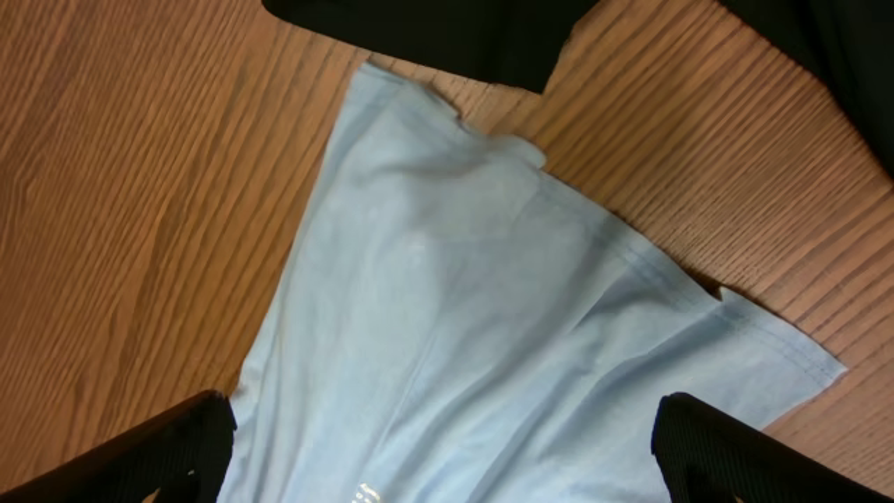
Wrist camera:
Is the gripper lined up with the cloth at (485, 330) to within 0.04 m?
No.
Along the approach direction, how far must the gripper still advance to reach the cloth at (485, 330) in meters?
0.150 m.
